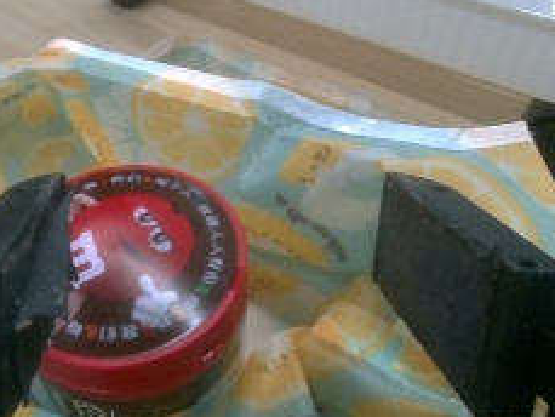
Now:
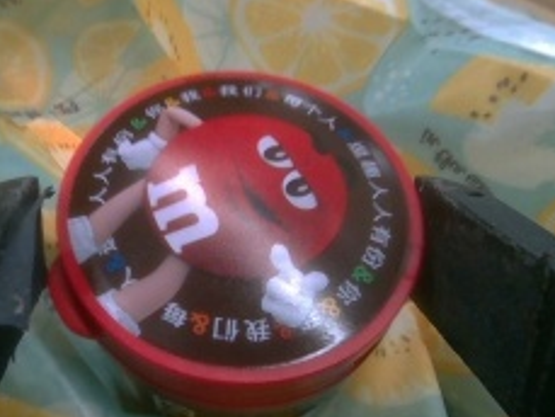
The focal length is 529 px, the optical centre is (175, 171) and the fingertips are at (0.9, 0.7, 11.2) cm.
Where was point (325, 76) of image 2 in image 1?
[212, 163]
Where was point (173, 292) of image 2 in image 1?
[73, 314]
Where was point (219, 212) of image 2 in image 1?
[105, 259]
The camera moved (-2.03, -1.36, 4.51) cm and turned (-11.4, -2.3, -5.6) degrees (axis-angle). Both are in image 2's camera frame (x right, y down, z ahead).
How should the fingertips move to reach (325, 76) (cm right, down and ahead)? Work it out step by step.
In image 1: (212, 163)
Lens distortion: small
Corrected for the turn = (212, 163) rotated by (11.4, 2.3, 5.6) degrees = (240, 61)
Parallax in x = 240 - 325 = -85 px
Pixels from centre = 240 - 175 = 65 px
Depth = (focal length · move right - pixels from centre · move ahead) / parallax = (529 · (-2.03) - 65 · 4.51) / (-85) = (-1073.87 - 293.15) / (-85) = -1367.02 / (-85) = 16.1 cm
Right of the camera = (x - centre x) · depth / focal length = (325 - 175) · 16.1 / 529 = 4.6 cm
Down from the camera = (y - centre y) · depth / focal length = (76 - 171) · 16.1 / 529 = -2.9 cm
From the fingertips = (right, down, depth) - fingertips = (4.6, -2.9, 16.1) - (0.9, 0.7, 11.2) = (3.7, -3.6, 4.9) cm
Between the fingers? no
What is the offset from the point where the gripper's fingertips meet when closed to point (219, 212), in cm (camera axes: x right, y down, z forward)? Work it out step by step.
In image 1: (105, 259)
Lens distortion: small
Corrected for the turn = (105, 259) rotated by (11.4, 2.3, 5.6) degrees = (124, 147)
Parallax in x = 124 - 219 = -95 px
Pixels from centre = 124 - 175 = -51 px
Depth = (focal length · move right - pixels from centre · move ahead) / parallax = (529 · (-2.03) - (-51) · 4.51) / (-95) = (-1073.87 - (-230.01)) / (-95) = -843.86 / (-95) = 8.9 cm
Right of the camera = (x - centre x) · depth / focal length = (219 - 175) · 8.9 / 529 = 0.7 cm
Down from the camera = (y - centre y) · depth / focal length = (212 - 171) · 8.9 / 529 = 0.7 cm
From the fingertips = (right, down, depth) - fingertips = (0.7, 0.7, 8.9) - (0.9, 0.7, 11.2) = (-0.2, 0.0, -2.3) cm
Between the fingers? yes
